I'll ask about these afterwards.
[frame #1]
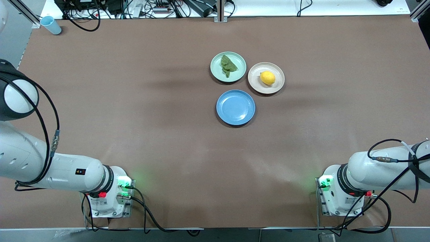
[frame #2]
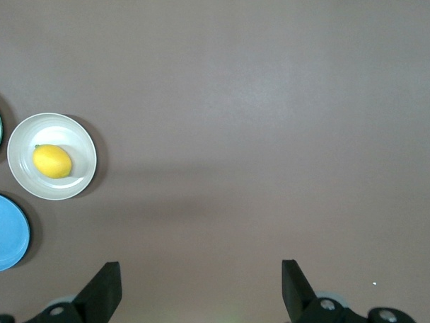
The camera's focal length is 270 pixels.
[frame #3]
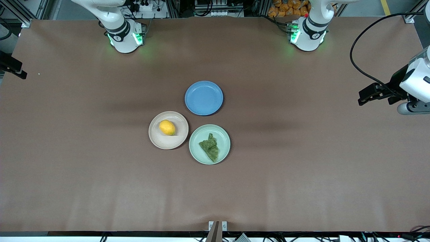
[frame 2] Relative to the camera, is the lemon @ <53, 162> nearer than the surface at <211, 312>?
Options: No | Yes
Yes
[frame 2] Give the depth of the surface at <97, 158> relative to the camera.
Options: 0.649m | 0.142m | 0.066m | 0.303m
0.649m
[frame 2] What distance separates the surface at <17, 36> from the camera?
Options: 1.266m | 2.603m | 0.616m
0.616m
